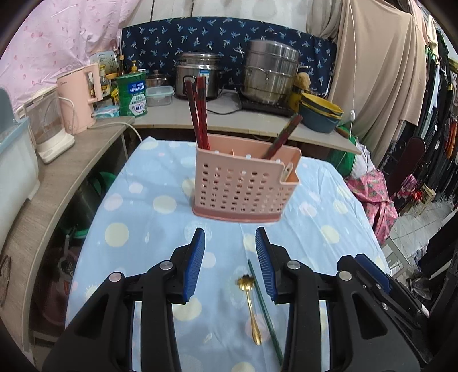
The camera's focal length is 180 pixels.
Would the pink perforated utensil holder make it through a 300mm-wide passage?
Yep
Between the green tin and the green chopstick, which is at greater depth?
The green tin is further away.
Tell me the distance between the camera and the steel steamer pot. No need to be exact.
663mm or so.
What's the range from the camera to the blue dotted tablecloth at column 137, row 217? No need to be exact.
Roughly 307mm from the viewpoint.
